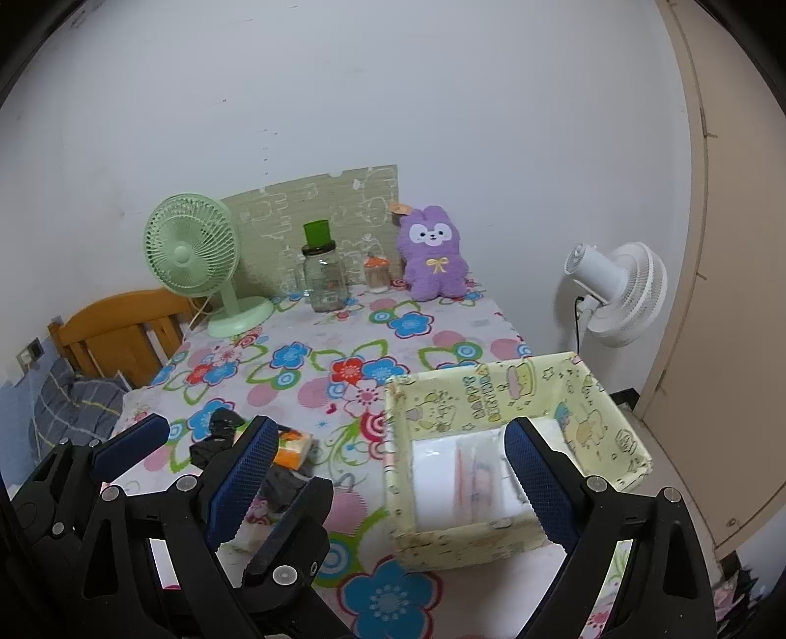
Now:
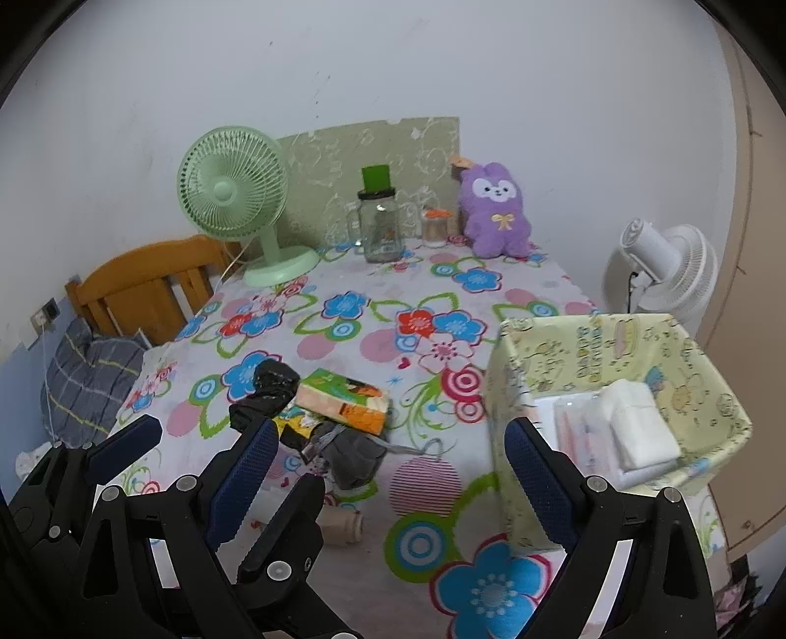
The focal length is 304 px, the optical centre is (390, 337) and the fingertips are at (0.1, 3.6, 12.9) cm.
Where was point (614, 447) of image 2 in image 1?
[510, 480]
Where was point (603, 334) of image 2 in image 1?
[492, 380]
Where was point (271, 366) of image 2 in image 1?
[224, 413]
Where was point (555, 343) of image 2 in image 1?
[442, 392]
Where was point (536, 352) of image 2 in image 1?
[425, 401]
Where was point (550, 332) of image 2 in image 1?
[435, 384]
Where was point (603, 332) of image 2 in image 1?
[491, 378]
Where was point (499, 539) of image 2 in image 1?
[395, 557]
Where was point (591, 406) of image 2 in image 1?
[487, 444]
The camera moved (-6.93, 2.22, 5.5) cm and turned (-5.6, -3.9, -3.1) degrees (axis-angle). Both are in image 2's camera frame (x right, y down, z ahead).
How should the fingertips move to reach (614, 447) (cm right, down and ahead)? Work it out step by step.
Same point in image 1: (510, 480)
Lens distortion: too large to triangulate
Depth by eye ≈ 19.6 cm
Right of the camera ≈ 19.3 cm
Down from the camera ≈ 9.5 cm
Offset = (right, down, depth) - fingertips = (19.3, 9.5, 19.6) - (0.1, 3.6, 12.9) = (19.2, 5.9, 6.7) cm
Is that point where the fingertips would close? no
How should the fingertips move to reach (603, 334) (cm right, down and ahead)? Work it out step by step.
Same point in image 1: (492, 380)
Lens distortion: too large to triangulate
Depth by eye ≈ 21.4 cm
Right of the camera ≈ 18.2 cm
Down from the camera ≈ -0.3 cm
Offset = (right, down, depth) - fingertips = (18.2, -0.3, 21.4) - (0.1, 3.6, 12.9) = (18.1, -3.9, 8.5) cm
Is that point where the fingertips would close? no
